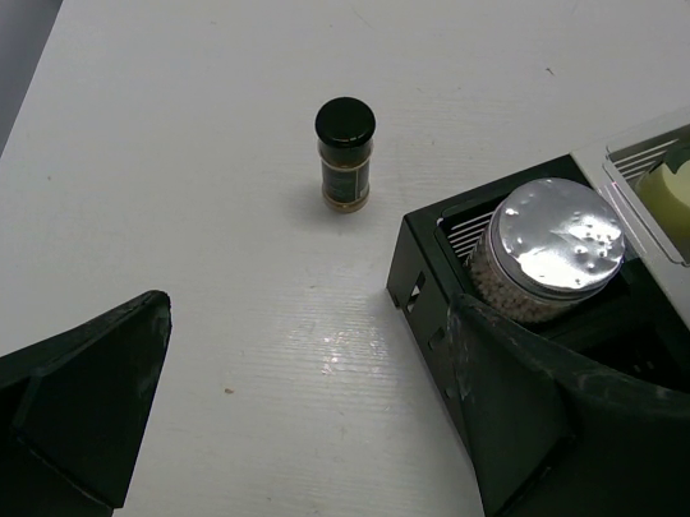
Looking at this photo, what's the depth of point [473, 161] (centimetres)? 44.5 centimeters
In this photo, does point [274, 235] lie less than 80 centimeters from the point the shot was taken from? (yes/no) yes
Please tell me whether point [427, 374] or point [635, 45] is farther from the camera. point [635, 45]
